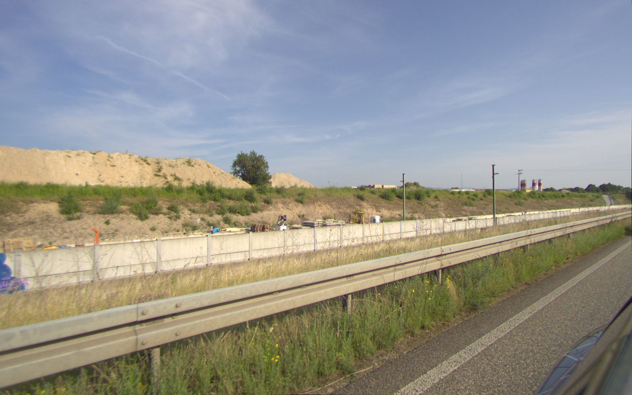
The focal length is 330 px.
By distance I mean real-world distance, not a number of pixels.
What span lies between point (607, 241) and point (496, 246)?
7774mm

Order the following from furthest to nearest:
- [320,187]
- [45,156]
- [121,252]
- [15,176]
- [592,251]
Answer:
1. [320,187]
2. [45,156]
3. [15,176]
4. [121,252]
5. [592,251]

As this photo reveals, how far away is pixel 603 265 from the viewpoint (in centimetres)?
706

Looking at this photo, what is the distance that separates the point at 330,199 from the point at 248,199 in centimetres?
1787

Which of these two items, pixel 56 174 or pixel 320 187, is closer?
pixel 56 174

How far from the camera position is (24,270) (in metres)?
12.5

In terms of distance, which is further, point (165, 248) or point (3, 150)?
point (3, 150)

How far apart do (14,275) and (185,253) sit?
6376 mm

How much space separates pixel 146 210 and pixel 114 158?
23476 mm

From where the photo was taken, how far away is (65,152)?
55.3 metres

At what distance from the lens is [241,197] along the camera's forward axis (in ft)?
176

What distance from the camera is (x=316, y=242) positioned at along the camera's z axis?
72.5 ft

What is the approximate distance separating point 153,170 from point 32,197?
75.9 feet

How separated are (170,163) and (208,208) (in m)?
23.2

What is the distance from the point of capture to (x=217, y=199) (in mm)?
50378

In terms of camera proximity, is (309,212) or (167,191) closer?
(167,191)

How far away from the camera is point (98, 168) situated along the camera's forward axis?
54.8m

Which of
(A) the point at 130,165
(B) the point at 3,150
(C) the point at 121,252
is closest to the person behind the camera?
(C) the point at 121,252

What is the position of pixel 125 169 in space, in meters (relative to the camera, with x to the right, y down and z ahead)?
(-32.86, -4.13, 57.64)

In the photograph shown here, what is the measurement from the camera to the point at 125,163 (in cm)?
5862

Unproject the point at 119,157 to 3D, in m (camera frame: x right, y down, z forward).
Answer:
(-34.77, -6.35, 59.28)

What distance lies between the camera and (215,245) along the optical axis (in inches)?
689

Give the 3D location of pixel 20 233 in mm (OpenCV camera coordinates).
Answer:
(-28479, 3730, 31978)
